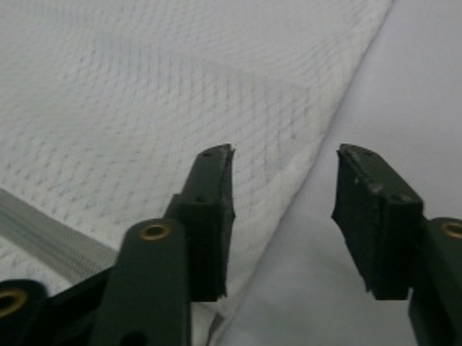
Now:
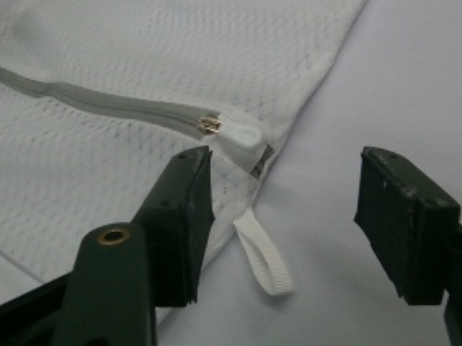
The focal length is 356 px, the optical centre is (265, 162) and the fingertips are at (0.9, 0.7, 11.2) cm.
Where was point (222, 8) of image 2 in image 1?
[174, 56]
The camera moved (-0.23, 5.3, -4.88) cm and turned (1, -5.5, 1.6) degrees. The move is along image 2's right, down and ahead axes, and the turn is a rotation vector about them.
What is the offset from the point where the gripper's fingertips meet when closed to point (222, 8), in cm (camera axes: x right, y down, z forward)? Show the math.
In image 1: (174, 56)
Lens distortion: small
Corrected for the turn = (174, 56) rotated by (-1, 5.5, -1.6) degrees = (207, 67)
Disparity in y = 67 - 8 = 59 px
Pixels from centre = 67 - 162 = -95 px
Depth = (focal length * move down - pixels from centre * move ahead) / disparity = (356 * 5.3 - (-95) * (-4.88)) / 59 = (1886.8 - 463.6) / 59 = 1423.2 / 59 = 24.1 cm
Right of the camera = (x - centre x) * depth / focal length = (222 - 265) * 24.1 / 356 = -2.9 cm
Down from the camera = (y - centre y) * depth / focal length = (8 - 162) * 24.1 / 356 = -10.4 cm
Offset = (right, down, depth) - fingertips = (-2.9, -10.4, 24.1) - (0.9, 0.7, 11.2) = (-3.8, -11.1, 12.9) cm
Between the fingers? no
